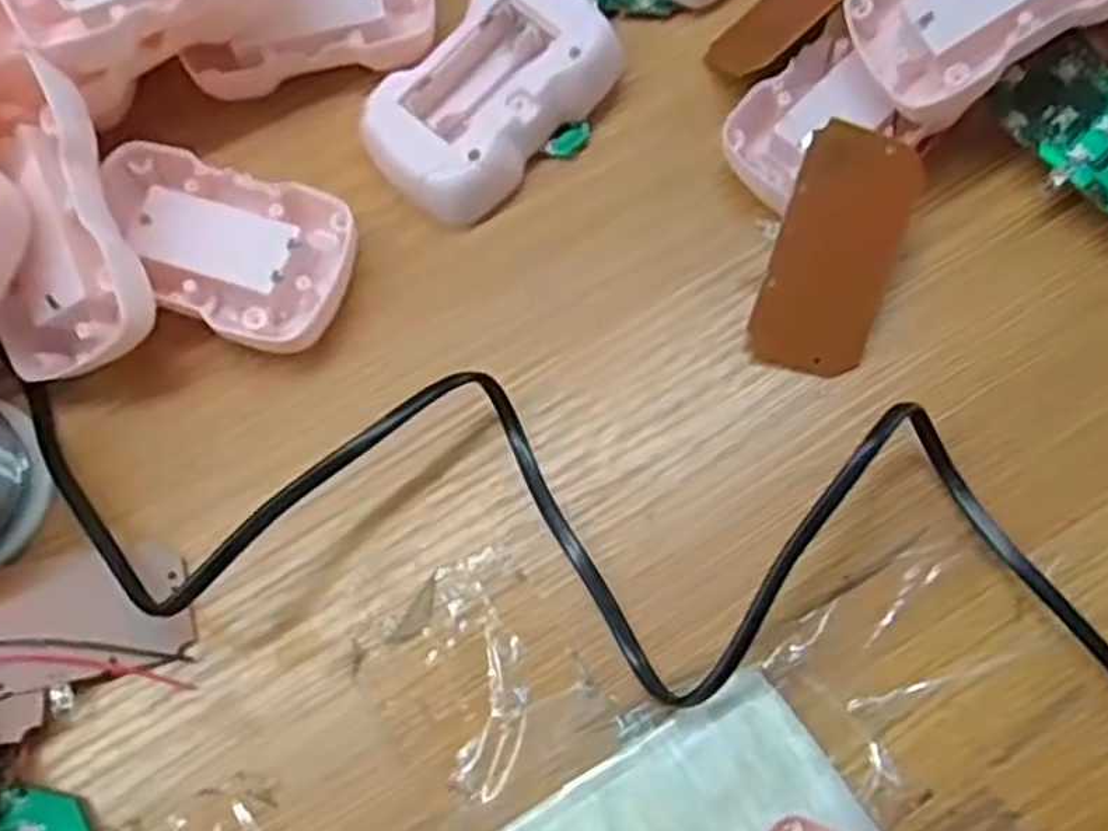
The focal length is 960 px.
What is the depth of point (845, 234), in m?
0.302
